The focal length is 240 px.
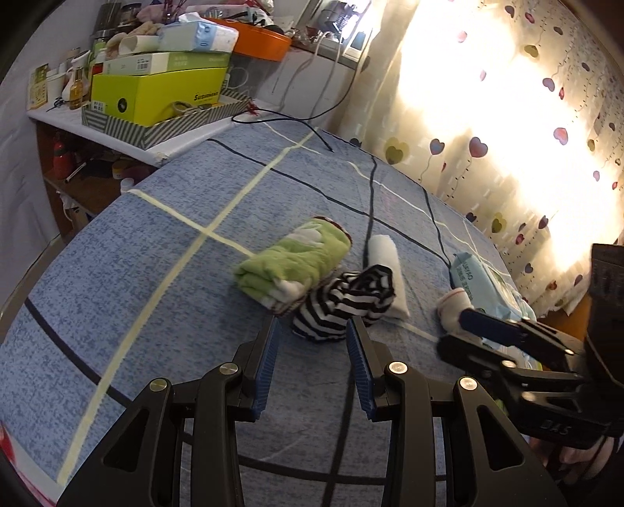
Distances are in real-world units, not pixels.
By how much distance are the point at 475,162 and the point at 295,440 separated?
2.613ft

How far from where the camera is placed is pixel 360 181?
0.412m

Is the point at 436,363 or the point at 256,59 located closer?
the point at 436,363

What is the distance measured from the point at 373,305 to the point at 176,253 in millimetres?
164

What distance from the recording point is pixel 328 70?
20.29 inches

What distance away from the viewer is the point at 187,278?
17.0cm

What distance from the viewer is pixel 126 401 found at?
0.315 ft

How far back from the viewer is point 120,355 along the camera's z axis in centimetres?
11.1

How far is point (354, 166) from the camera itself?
445 millimetres

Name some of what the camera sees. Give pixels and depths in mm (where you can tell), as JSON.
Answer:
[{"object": "white rolled cloth", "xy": [384, 251], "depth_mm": 261}, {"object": "green rolled towel", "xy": [295, 262], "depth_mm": 175}, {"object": "black cable", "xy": [305, 119]}]

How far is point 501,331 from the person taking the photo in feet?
0.445

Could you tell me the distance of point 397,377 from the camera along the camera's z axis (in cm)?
7.2

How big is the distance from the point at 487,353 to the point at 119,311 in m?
0.238

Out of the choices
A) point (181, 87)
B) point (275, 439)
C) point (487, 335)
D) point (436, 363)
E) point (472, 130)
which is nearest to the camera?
point (275, 439)

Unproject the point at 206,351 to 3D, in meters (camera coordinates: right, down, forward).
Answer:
(-0.070, 0.061, 0.143)

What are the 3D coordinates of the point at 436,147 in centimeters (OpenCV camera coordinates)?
(32.9, -29.6, 50.8)

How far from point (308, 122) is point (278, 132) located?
17.4 centimetres

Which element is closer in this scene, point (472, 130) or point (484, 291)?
point (484, 291)
